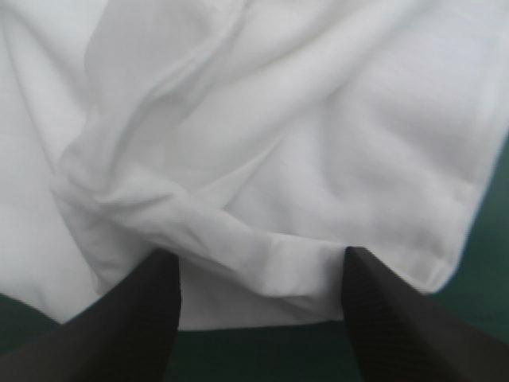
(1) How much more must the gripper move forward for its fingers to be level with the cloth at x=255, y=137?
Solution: 1.9 centimetres.
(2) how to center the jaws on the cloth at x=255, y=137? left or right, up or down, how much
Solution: 0.1 centimetres left, 3.9 centimetres up.
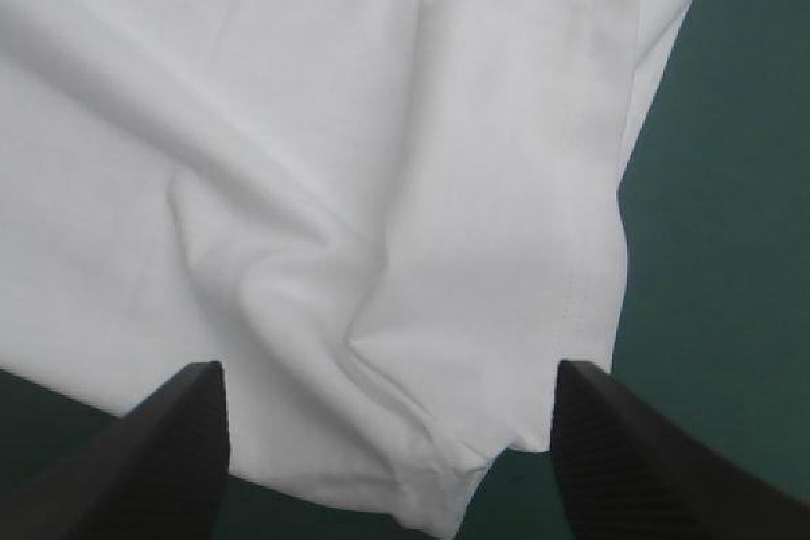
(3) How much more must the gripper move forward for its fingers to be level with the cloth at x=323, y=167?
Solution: 14.7 centimetres.
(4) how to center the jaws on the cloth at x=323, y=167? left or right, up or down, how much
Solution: 2.3 centimetres left, 0.6 centimetres up.
